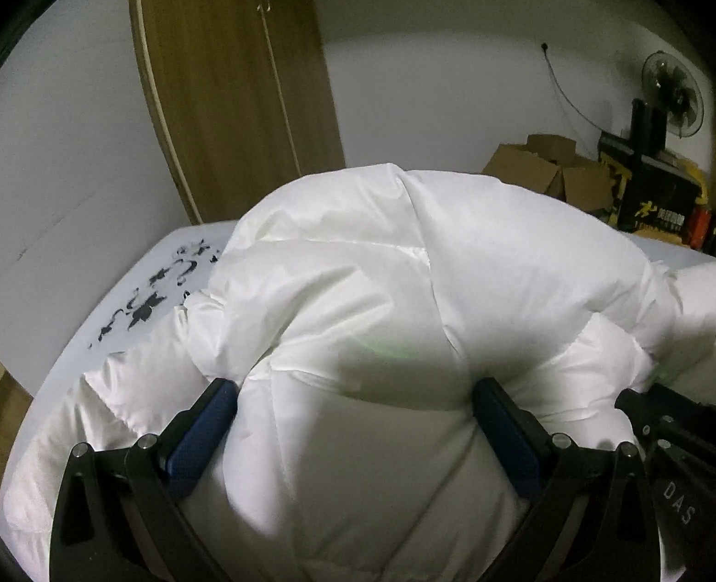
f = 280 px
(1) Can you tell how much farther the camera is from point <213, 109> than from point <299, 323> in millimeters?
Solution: 443
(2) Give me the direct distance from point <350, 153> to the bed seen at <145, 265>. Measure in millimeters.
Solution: 1411
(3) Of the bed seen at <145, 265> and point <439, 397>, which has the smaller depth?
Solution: point <439, 397>
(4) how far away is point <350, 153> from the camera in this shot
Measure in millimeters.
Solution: 1515
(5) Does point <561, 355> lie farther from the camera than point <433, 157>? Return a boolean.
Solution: False
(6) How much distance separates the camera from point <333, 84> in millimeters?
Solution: 1241
